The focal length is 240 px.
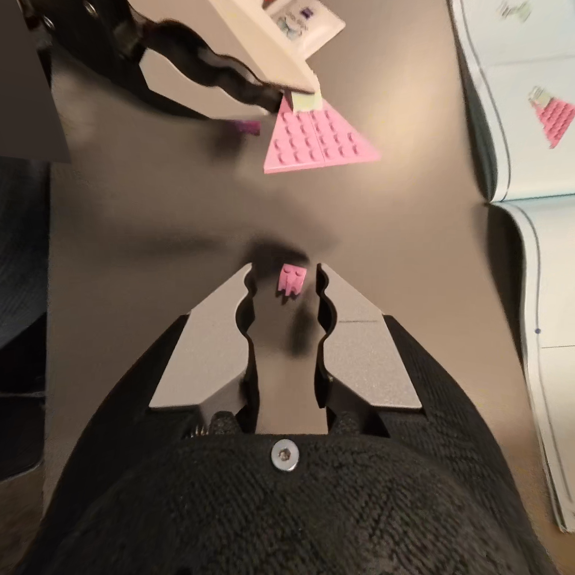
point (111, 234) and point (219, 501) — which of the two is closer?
point (219, 501)

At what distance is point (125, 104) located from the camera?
0.631ft

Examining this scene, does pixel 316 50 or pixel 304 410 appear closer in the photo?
pixel 304 410

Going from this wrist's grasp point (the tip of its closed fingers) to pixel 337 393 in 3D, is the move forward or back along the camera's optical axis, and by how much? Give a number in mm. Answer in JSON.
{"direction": "back", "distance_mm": 84}

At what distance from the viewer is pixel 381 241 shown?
162 millimetres

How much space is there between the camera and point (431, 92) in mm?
174

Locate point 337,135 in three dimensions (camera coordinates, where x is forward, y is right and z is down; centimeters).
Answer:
(12.3, 2.6, -7.8)

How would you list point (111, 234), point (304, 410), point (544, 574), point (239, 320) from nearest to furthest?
point (544, 574) → point (239, 320) → point (304, 410) → point (111, 234)

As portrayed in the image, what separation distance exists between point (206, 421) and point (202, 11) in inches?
6.18

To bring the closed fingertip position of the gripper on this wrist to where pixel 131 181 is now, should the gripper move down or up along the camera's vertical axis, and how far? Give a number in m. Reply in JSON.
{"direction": "up", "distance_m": 0.067}

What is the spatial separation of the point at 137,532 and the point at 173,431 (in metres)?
0.019

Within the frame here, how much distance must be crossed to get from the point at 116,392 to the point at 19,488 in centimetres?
130.5

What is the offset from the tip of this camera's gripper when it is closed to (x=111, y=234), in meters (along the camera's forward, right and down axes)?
(0.024, -0.129, -0.026)

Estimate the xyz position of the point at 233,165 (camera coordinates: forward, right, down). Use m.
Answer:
(0.178, -0.040, -0.090)

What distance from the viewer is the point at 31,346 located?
0.276 m

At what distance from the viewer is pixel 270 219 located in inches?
6.69

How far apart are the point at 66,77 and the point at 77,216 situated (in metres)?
0.125

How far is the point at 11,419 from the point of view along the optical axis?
238 millimetres

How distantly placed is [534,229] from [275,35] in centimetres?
16.9

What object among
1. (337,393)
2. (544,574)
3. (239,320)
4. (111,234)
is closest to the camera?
(544,574)

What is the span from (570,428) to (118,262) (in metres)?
0.302

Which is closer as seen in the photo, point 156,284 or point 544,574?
point 544,574

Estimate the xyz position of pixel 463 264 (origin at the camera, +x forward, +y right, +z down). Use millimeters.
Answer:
(155, 113, -15)

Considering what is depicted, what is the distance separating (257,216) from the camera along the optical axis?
0.171 metres

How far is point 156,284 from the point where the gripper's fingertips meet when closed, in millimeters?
94

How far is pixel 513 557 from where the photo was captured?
0.039 metres

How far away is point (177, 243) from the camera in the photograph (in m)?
0.173
